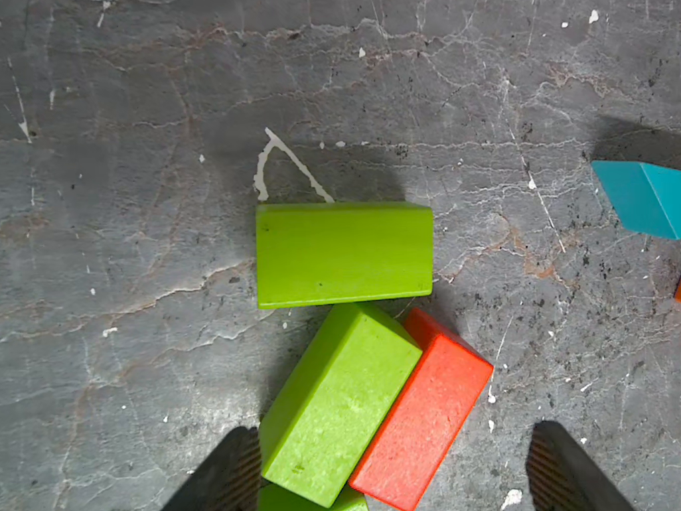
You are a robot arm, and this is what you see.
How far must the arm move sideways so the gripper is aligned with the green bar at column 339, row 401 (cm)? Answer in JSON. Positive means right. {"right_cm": -1.9}
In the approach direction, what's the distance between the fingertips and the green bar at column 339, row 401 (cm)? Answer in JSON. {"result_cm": 4.6}
